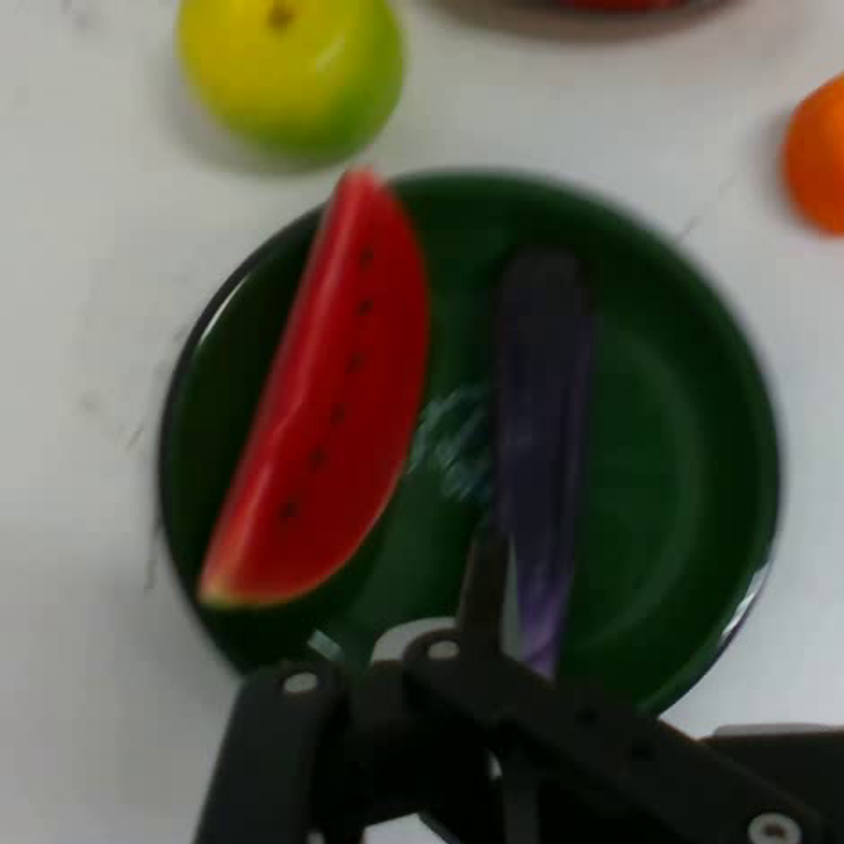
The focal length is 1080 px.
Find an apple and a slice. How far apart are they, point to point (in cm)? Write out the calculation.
Apple: pixel (293, 69), depth: about 37.3 cm
Slice: pixel (334, 404), depth: about 34.5 cm
Difference in the image plane: about 11.7 cm
Depth difference = 37.3 - 34.5 = 2.8 cm
Straight-line distance = sqrt(difference in the image plane^2 + depth difference^2) = sqrt(11.7^2 + 2.8^2) = 12.0 cm
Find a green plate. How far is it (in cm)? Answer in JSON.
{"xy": [694, 449], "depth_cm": 40.3}
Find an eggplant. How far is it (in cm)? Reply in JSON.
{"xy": [543, 449], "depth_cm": 37.9}
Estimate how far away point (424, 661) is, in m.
0.133
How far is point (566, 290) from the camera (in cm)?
39.7
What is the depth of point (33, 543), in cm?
39.1
